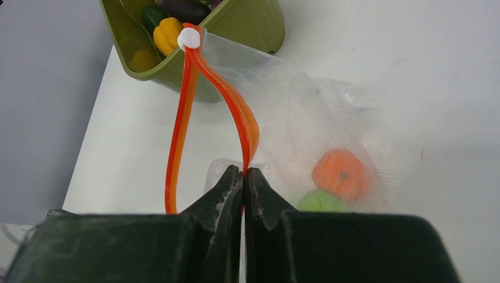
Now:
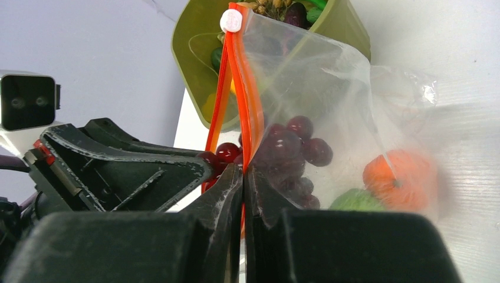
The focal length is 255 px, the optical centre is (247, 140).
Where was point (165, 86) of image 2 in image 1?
[90, 41]
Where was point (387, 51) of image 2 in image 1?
[299, 33]
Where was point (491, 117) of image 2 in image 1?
[358, 91]
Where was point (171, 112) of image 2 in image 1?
[97, 70]
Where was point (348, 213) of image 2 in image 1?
on the gripper
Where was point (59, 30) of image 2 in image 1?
out of view
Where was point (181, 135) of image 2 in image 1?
[106, 95]
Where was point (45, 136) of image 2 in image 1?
out of view
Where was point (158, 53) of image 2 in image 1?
[84, 3]
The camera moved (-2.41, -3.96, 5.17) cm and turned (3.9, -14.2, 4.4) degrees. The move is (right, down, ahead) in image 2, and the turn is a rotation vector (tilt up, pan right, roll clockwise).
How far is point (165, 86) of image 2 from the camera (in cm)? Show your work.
Match in image 1: (90, 41)
Lens distortion: small
Corrected for the turn = (90, 41) rotated by (-3.9, 14.2, -4.4) degrees = (164, 78)
Shift in y = 78 - 86 = -8 px, too small to triangulate
Estimated depth: about 81.9 cm
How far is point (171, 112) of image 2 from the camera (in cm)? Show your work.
Match in image 1: (97, 70)
Lens distortion: small
Corrected for the turn = (97, 70) rotated by (-3.9, 14.2, -4.4) degrees = (170, 103)
Shift in y = 103 - 112 = -9 px, too small to triangulate
Estimated depth: about 83.7 cm
